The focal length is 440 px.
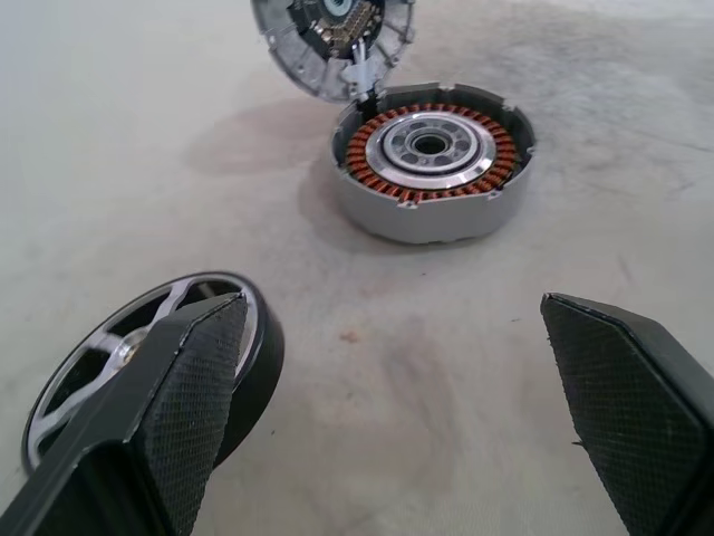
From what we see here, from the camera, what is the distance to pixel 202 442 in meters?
0.075

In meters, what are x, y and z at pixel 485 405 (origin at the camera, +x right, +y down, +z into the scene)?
(0.038, 0.040, 0.133)

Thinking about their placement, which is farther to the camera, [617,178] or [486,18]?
[486,18]

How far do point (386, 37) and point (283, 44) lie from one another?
4.7 cm

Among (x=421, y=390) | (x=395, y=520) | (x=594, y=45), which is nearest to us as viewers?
(x=395, y=520)

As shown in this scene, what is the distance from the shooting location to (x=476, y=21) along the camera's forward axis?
0.938 feet

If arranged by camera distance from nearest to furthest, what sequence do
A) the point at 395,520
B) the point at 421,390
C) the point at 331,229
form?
the point at 395,520
the point at 421,390
the point at 331,229

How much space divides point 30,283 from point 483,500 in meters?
0.193

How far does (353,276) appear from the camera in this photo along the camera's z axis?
0.165m

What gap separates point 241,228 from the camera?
0.184 m

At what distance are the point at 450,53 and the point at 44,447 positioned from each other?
273 mm

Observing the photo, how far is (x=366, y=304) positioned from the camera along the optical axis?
0.160 metres

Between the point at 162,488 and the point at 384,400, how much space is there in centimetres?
8.5

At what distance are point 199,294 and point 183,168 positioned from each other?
0.288 feet

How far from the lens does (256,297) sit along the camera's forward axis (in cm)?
14.0

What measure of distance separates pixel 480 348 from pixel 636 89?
18.2 centimetres

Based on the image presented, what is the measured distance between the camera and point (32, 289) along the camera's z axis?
0.592ft

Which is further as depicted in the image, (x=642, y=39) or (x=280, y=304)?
(x=642, y=39)

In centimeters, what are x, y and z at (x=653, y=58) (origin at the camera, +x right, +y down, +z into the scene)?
(16.5, -12.0, 24.3)

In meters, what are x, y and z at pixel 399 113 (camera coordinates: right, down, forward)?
(0.018, -0.069, 0.190)

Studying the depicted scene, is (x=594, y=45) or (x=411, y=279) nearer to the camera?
(x=411, y=279)

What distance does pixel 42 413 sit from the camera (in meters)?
0.125

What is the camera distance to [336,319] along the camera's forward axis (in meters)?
0.158
